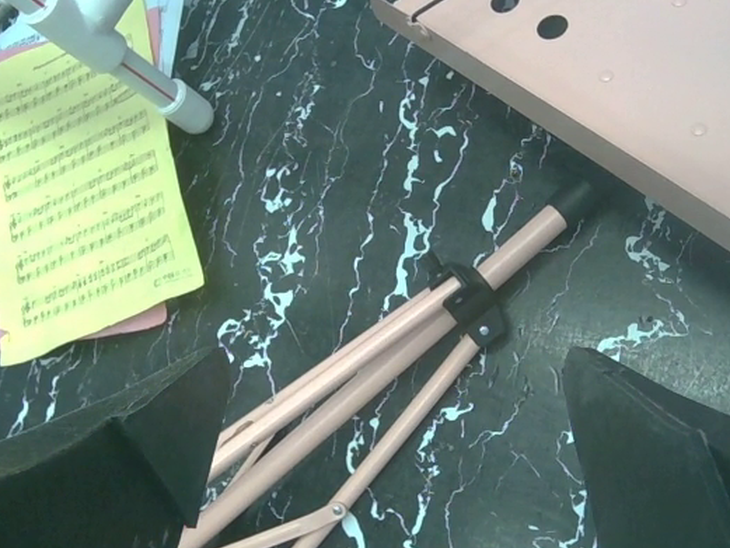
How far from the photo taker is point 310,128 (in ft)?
1.683

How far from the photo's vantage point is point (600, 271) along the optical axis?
38.6 cm

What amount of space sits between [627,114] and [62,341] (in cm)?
47.7

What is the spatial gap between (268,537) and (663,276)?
30.7 centimetres

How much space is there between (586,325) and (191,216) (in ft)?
1.130

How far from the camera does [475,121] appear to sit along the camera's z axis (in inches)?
17.75

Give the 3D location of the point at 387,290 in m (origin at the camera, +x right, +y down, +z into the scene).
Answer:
(0.017, 0.012, 0.446)

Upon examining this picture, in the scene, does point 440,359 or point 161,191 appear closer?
point 440,359

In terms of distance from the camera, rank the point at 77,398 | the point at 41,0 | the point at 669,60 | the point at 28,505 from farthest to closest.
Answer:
the point at 77,398 > the point at 41,0 > the point at 669,60 > the point at 28,505

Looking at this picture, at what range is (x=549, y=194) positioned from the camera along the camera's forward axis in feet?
1.354

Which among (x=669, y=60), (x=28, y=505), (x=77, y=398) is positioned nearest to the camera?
(x=28, y=505)

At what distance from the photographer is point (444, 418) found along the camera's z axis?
405 millimetres

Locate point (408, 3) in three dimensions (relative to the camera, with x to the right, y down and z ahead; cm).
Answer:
(3.2, -19.5, 43.9)

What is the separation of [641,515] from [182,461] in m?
0.084

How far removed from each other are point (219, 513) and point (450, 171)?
0.948ft

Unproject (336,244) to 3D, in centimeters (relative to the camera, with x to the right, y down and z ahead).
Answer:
(-2.1, -2.3, 47.3)

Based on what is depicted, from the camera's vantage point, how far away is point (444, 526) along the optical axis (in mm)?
387

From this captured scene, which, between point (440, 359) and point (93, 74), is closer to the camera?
point (440, 359)

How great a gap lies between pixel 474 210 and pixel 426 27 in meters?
0.128

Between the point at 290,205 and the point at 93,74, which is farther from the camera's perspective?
the point at 93,74

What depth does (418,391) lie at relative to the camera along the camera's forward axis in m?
0.417

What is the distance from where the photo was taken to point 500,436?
0.387 m

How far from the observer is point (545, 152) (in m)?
0.422
